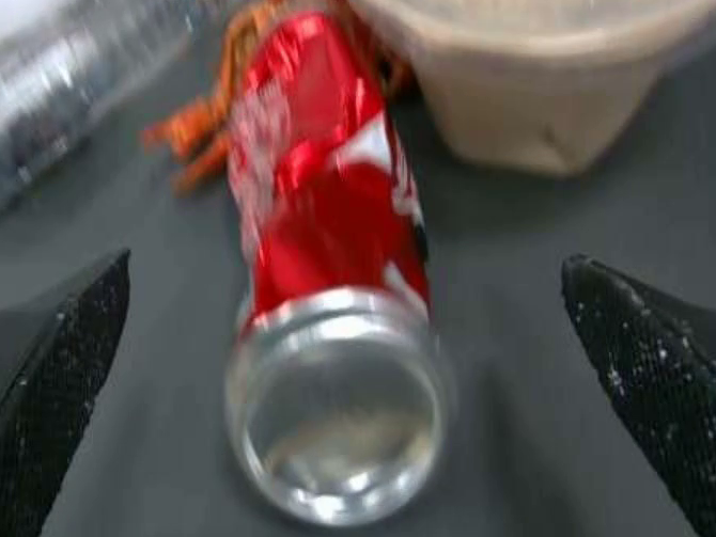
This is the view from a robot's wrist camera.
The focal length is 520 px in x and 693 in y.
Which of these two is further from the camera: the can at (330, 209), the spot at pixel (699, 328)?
Probably the can at (330, 209).
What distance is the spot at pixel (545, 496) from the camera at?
It's about 15.4 cm away.
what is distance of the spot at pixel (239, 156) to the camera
Roughly 19.1 cm from the viewpoint.
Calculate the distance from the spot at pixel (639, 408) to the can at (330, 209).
Estimated: 8.2 cm.
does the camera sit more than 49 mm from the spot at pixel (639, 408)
Yes
